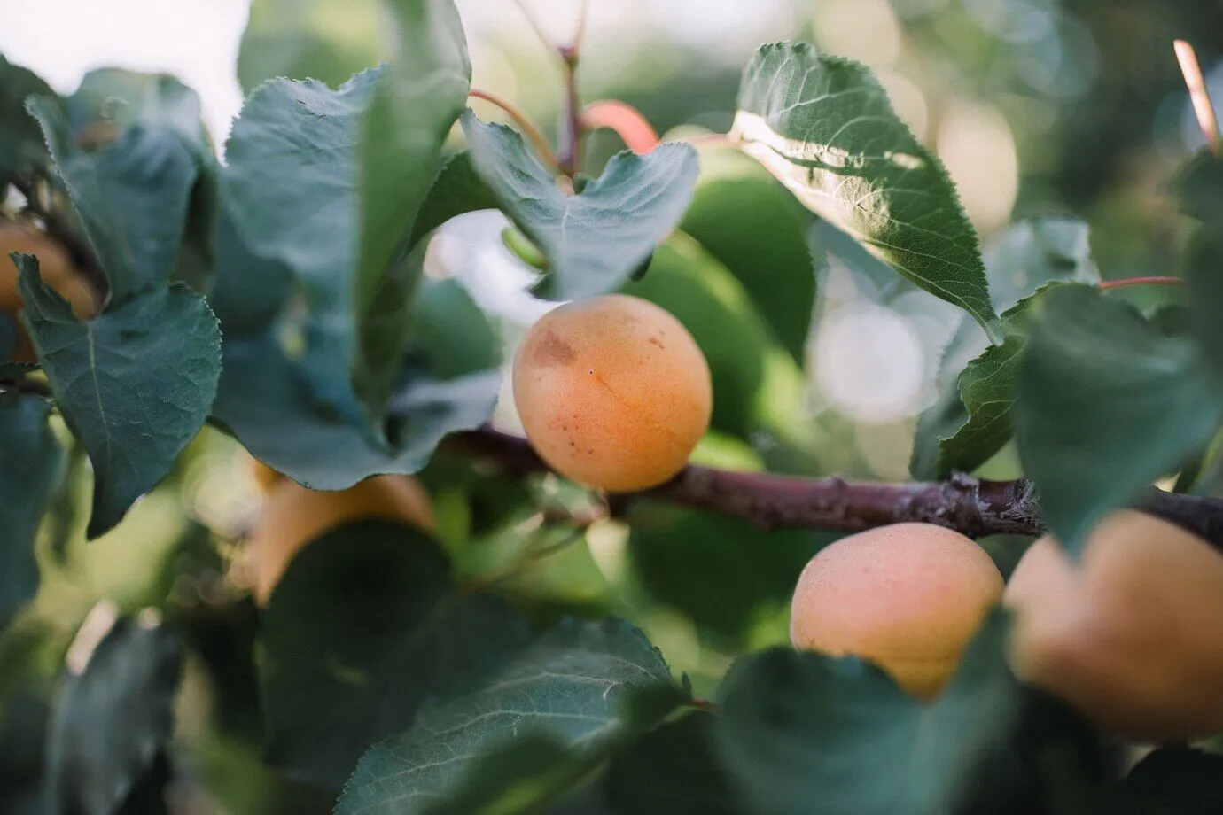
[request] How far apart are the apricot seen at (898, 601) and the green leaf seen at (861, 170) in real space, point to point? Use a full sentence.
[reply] The distance from the apricot seen at (898, 601) to the green leaf seen at (861, 170) is 8.2 centimetres.
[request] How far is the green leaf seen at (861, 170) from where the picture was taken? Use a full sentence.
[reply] Relative to the camera, the green leaf seen at (861, 170) sits at a depth of 23.4 centimetres.
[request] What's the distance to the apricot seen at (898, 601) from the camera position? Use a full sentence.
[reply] In this image, the depth of the apricot seen at (898, 601) is roughly 22.3 centimetres.
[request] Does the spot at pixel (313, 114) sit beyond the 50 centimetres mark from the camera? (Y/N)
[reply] N
